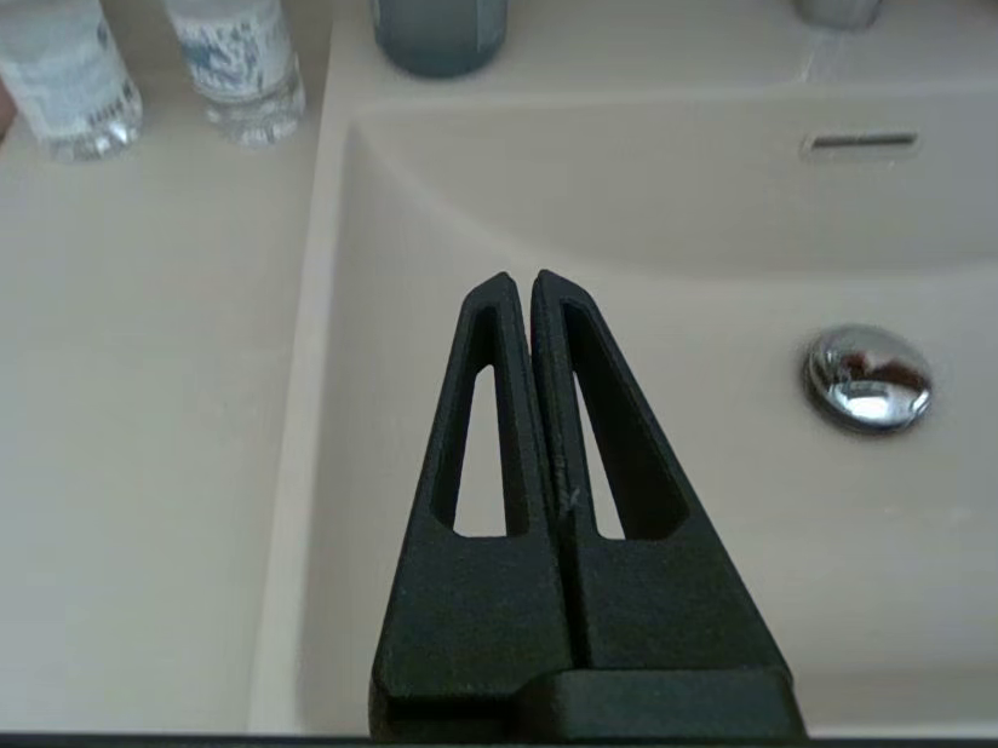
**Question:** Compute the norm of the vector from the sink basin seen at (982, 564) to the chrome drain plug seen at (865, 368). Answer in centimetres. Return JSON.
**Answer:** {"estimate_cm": 11.6}

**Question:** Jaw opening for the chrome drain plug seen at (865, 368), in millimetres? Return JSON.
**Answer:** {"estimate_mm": 69}

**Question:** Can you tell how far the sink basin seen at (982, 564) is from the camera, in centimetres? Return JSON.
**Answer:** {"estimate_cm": 39.3}

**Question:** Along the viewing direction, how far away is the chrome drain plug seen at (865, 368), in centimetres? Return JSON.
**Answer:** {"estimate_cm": 45.0}

